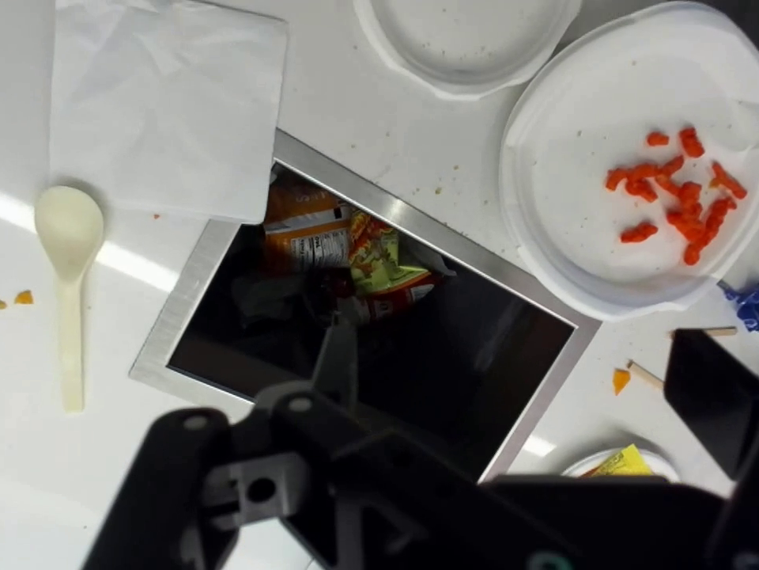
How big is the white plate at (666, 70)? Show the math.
Real span ≈ 20.7 cm
Opposite edges: (533, 272), (755, 49)
Span in pixels = √((755 - 533)² + (272 - 49)²) = 315 px
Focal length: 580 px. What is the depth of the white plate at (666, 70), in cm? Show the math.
Distance from the camera = focal length · real span / span in pixels = 580 · 20.7 / 315 = 38.1 cm
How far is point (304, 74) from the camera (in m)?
0.35
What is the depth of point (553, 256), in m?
0.40
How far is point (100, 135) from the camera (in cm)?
33.2
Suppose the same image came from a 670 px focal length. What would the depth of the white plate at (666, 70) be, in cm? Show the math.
Distance from the camera = focal length · real span / span in pixels = 670 · 20.7 / 315 = 44.0 cm
